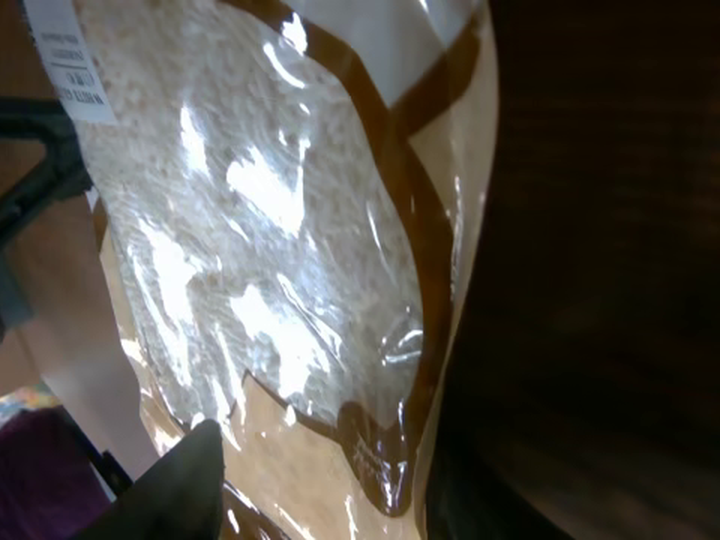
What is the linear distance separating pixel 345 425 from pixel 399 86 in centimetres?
6.4

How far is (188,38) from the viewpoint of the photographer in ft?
0.258

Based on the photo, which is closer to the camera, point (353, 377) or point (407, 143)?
point (407, 143)

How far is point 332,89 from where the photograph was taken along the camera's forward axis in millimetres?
70

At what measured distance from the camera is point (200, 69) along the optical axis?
0.263 feet

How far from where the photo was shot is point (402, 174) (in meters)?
0.071

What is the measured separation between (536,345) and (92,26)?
0.311ft

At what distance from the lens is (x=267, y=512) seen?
0.131 metres

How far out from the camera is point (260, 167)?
0.270 feet

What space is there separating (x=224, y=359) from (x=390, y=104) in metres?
0.075

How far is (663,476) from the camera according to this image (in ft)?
0.227

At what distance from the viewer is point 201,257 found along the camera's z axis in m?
0.104

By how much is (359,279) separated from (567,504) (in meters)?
0.051

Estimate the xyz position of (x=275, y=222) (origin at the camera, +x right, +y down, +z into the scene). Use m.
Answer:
(-0.015, -0.008, 0.086)

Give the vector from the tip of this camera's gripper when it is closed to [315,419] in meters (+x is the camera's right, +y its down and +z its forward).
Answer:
(-0.002, -0.003, 0.009)

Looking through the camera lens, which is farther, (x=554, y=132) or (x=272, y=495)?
(x=272, y=495)

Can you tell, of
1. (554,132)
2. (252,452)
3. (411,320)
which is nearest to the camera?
(554,132)

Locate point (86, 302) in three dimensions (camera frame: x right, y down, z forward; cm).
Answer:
(-16.4, 1.9, 27.8)

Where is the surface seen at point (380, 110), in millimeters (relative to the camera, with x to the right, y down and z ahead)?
(3, -22, 68)

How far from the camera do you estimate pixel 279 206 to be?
0.275 feet

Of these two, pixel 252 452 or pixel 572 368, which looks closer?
pixel 572 368

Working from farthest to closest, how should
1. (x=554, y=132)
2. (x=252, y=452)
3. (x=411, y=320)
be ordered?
(x=252, y=452) > (x=411, y=320) > (x=554, y=132)

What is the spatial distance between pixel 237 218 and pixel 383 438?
50 mm

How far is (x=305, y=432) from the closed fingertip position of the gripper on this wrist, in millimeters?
14

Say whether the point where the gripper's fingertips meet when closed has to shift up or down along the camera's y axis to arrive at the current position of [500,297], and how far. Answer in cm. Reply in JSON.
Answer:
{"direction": "up", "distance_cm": 3.0}

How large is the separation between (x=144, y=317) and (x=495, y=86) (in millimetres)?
108

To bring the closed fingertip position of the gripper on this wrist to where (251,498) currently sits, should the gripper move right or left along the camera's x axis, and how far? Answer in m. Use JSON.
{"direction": "left", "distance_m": 0.023}
